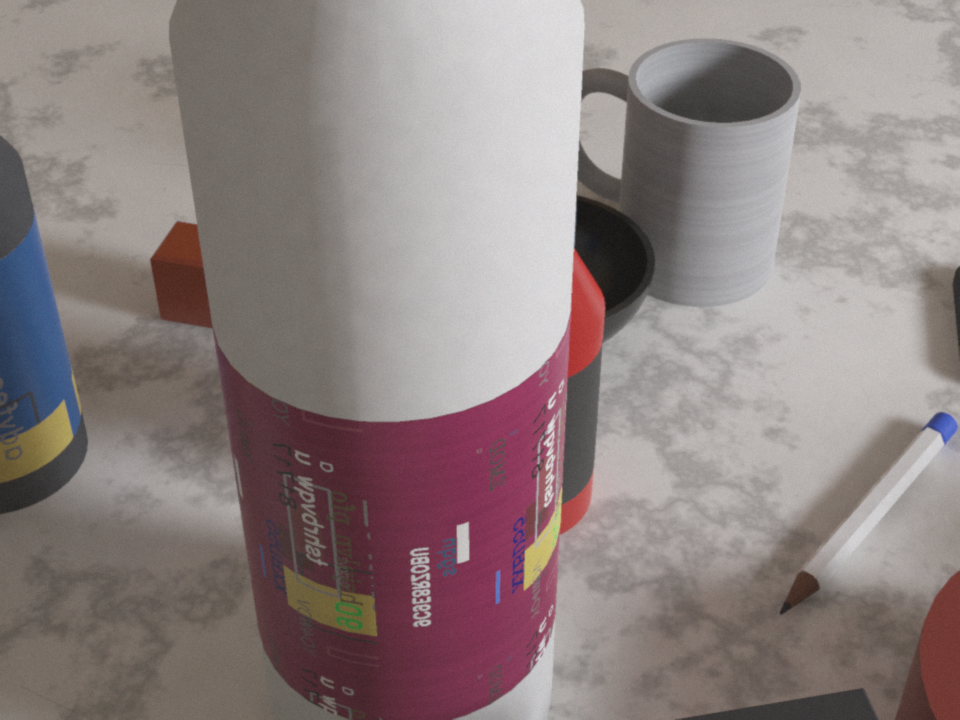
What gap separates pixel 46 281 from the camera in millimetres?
502

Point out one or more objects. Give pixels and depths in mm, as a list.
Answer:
- mug [700, 167]: 573 mm

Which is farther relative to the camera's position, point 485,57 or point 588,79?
point 588,79

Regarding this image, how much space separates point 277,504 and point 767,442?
0.24 m

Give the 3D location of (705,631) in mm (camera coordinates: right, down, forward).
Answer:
(73, 88, 491)

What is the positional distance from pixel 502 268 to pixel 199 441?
0.863 feet

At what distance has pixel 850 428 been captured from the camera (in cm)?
56.3

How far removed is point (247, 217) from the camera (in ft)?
1.03

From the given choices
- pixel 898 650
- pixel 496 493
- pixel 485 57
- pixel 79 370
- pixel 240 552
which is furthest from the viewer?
pixel 79 370

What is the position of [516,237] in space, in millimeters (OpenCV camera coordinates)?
(8, -26, 321)

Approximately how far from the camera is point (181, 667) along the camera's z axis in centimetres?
48.1

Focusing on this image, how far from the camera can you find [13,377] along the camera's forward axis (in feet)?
1.64

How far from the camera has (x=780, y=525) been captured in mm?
526

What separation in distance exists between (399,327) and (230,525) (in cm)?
22.5

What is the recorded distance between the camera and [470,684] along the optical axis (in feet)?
1.35

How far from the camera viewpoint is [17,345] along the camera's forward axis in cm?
49.3

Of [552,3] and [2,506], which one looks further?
[2,506]

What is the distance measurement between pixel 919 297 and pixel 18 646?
374 mm
